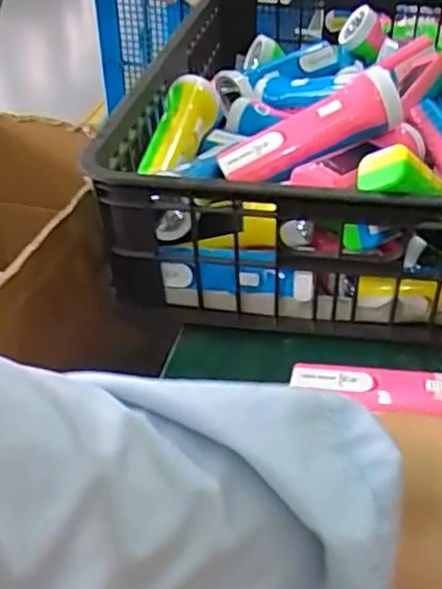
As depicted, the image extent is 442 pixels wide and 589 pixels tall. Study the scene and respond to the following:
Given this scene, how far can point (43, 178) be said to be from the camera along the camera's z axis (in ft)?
2.442

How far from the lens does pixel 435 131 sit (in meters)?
0.633

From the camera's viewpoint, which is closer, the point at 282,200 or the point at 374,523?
the point at 374,523

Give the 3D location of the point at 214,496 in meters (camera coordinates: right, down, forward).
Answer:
(-0.002, 0.060, 0.183)

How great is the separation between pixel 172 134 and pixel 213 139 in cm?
6.2

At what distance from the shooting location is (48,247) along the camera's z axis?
508mm

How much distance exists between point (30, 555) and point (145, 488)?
0.034 m

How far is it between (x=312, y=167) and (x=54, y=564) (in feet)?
1.295

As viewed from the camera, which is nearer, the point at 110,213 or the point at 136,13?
the point at 110,213

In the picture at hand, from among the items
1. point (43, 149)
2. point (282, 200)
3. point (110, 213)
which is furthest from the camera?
point (43, 149)

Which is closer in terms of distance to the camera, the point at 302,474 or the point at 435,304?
the point at 302,474

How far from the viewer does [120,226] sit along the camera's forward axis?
509 mm

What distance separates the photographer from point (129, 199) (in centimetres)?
48.6

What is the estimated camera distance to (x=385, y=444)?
0.206 metres

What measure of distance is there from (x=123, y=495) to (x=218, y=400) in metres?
0.046

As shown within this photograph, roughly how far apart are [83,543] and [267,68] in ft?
2.164

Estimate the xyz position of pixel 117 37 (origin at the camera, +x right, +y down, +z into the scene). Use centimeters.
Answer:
(-21.2, -53.7, 142.6)

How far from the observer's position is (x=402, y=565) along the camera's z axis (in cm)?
24.3

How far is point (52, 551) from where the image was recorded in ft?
0.521

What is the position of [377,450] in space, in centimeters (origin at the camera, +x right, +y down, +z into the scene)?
(5.3, 5.2, 20.4)

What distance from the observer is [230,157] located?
55.0 cm

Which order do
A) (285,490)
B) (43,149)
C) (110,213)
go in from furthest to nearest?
(43,149), (110,213), (285,490)

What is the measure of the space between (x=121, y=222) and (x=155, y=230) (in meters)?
0.031
